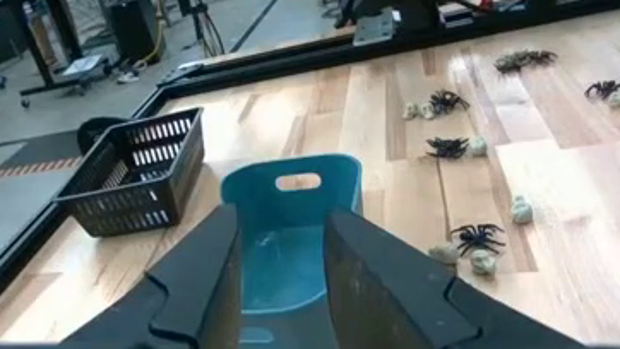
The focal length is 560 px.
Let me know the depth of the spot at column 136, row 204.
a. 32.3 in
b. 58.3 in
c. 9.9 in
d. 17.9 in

d

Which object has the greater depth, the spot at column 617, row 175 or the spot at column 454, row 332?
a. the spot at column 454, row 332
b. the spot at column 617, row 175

b

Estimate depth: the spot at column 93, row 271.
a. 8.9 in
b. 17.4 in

b

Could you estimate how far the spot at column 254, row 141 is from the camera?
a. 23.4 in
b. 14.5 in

a

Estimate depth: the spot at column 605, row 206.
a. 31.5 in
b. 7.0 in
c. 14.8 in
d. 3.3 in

c

